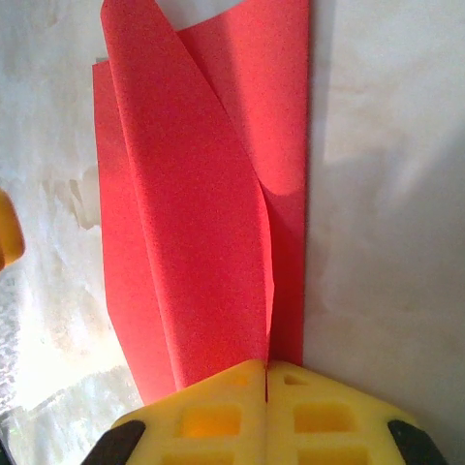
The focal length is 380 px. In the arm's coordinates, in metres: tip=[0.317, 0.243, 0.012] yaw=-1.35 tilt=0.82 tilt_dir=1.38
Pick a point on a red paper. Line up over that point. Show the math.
Red paper: at (195, 145)
Going straight down, the gripper lands at: (272, 376)
Gap right in the picture ≈ -0.020 m
Gap up in the picture ≈ 0.057 m
Picture right, in the arm's axes = (cos(yaw), sin(yaw)) = (cos(-1.35), sin(-1.35)) = (0.219, -0.976)
Picture up, in the arm's axes = (-sin(yaw), cos(yaw)) = (0.976, 0.219)
Move = gap right × picture right + gap up × picture up = -0.020 × (0.219, -0.976) + 0.057 × (0.976, 0.219) = (0.051, 0.032) m
Goal = tip + move = (0.317, 0.243) + (0.051, 0.032) = (0.368, 0.275) m
Distance to move = √(0.051² + 0.032²) = 0.060 m
Lined up before moving (within 0.02 m)? 0.060 ≥ 0.02, so no
